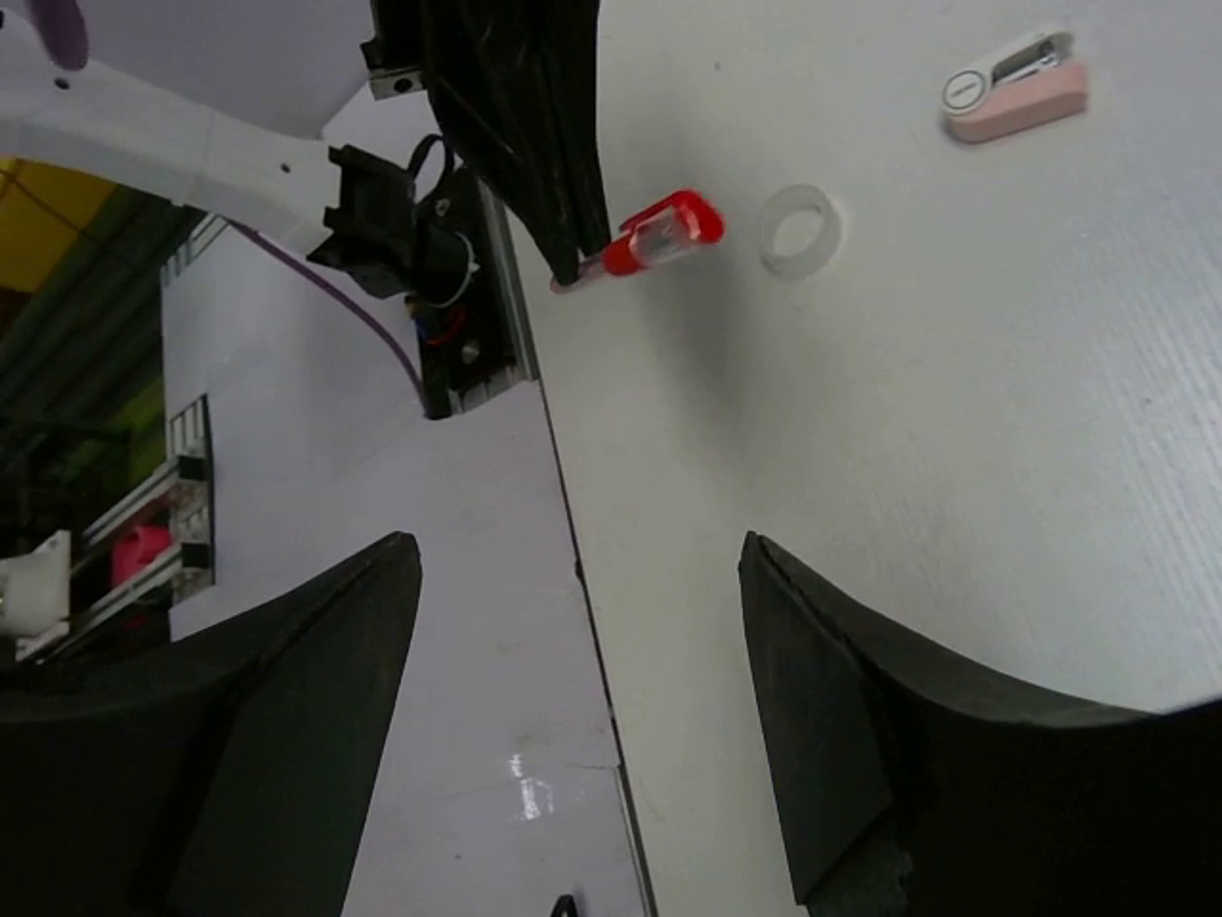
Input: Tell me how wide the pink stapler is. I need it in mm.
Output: about 42 millimeters
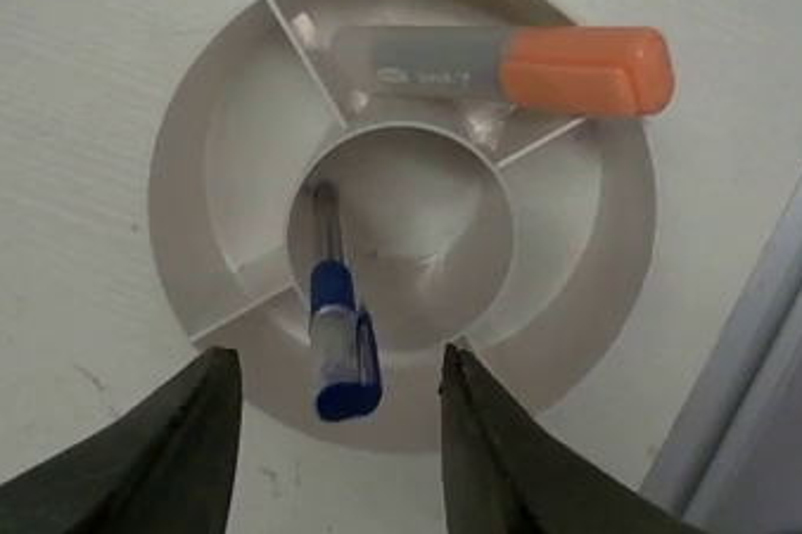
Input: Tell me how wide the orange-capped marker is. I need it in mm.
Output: about 20 millimeters
